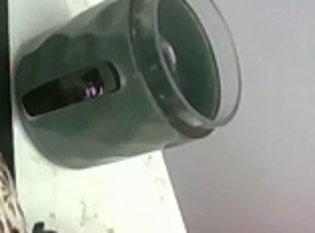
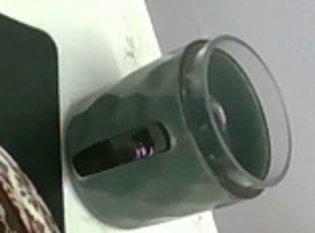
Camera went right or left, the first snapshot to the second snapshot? left
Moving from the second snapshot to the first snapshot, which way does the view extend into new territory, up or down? down
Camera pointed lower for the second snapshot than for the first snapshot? no
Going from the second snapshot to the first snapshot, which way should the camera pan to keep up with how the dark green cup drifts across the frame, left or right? left
